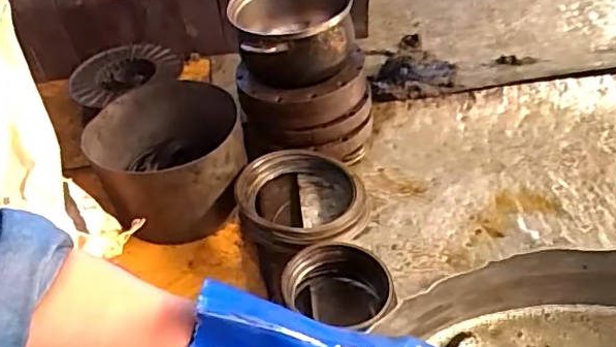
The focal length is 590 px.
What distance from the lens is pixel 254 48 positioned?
3.078 ft

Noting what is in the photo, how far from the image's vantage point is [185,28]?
52.52 inches

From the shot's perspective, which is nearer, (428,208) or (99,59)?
(428,208)

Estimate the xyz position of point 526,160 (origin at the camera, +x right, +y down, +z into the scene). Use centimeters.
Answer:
(40.2, -2.3, 108.5)

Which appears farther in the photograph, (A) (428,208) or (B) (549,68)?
(B) (549,68)

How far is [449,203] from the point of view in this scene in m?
1.004

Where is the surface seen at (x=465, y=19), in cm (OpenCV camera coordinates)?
(39.1, -38.0, 147.7)

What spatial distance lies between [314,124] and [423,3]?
69.5 cm

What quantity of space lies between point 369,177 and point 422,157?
4.71 inches

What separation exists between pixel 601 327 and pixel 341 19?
616mm

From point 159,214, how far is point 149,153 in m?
0.190

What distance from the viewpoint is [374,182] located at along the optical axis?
3.376 ft

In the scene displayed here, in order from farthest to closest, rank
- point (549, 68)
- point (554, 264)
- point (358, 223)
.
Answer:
point (549, 68)
point (358, 223)
point (554, 264)

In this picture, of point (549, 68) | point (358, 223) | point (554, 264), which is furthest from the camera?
point (549, 68)

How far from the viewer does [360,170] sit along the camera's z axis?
1052 millimetres

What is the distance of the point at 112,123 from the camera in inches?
42.33

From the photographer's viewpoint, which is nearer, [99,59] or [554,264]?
[554,264]

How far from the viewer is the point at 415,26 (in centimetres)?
144.5

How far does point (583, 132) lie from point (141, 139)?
0.835m

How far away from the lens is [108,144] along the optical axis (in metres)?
1.096

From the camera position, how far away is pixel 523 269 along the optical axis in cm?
49.1

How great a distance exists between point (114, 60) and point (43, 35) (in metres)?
0.217

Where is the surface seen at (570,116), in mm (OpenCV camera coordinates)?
(510, -110, 1154)
